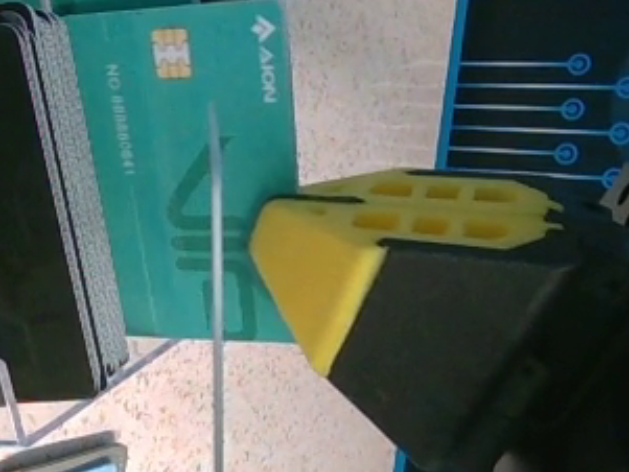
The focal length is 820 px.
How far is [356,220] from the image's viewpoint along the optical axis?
18.5cm

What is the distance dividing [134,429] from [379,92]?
0.30 metres

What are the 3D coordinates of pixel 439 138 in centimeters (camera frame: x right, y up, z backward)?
(10.3, 8.0, -71.6)

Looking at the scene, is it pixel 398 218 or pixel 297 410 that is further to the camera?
pixel 297 410

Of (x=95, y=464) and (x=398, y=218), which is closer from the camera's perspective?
(x=398, y=218)

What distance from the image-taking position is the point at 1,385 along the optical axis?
17.3cm

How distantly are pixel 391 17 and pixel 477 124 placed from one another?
22.2 centimetres

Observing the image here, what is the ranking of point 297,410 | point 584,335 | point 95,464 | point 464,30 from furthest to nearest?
point 464,30 > point 297,410 > point 95,464 > point 584,335

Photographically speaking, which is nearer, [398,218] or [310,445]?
[398,218]

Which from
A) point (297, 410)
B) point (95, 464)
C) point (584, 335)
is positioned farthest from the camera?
point (297, 410)

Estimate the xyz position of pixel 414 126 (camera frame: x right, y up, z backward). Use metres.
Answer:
(0.070, 0.078, -0.613)

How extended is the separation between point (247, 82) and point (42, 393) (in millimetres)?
84

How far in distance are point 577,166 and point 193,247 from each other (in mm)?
573

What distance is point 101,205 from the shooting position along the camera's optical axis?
0.602ft

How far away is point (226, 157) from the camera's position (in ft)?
0.62

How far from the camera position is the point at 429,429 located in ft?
0.61

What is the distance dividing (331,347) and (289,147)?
4.6 centimetres

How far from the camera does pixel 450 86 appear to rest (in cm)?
72.6

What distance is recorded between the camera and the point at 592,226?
18.2cm

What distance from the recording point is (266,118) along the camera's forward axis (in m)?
0.18

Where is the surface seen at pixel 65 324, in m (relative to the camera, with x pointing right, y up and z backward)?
(-0.055, -0.020, -0.176)

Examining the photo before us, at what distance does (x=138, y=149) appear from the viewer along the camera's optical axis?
18.5cm

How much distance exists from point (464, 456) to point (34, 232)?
108mm
